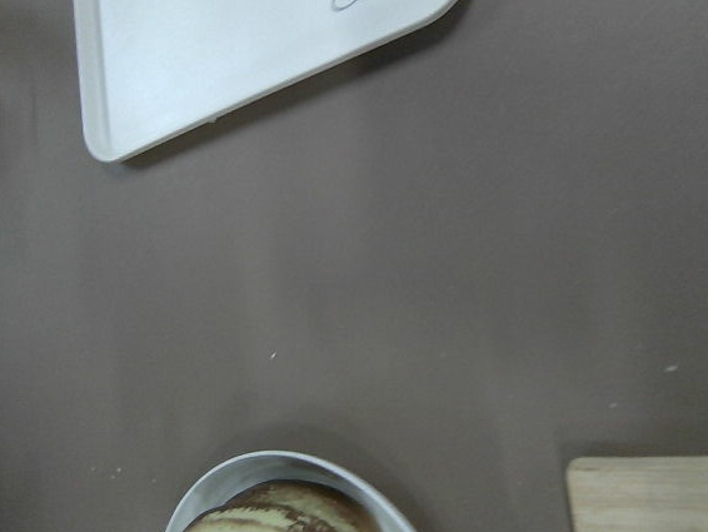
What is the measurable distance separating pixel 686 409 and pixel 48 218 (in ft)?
1.501

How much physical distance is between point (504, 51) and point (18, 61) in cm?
42.7

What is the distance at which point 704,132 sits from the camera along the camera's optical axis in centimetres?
25.4

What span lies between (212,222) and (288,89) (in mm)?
100

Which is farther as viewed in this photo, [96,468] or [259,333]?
[96,468]

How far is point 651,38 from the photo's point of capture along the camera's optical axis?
26.5 cm

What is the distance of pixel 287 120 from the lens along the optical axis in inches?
14.08

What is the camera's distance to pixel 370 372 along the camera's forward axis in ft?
1.065

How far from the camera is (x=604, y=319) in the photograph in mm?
270

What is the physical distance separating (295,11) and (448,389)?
0.243 m

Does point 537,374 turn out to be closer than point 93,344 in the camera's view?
Yes

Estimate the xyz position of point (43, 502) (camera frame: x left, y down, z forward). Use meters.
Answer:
(0.246, 0.187, 0.454)

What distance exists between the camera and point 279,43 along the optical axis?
0.360 meters

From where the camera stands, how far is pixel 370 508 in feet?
1.020

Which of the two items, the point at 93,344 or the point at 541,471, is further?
the point at 93,344

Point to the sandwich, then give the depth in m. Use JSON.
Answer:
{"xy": [280, 528], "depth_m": 0.289}

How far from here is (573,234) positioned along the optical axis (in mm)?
278

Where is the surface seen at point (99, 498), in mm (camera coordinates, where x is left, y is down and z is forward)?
(187, 171, 423)
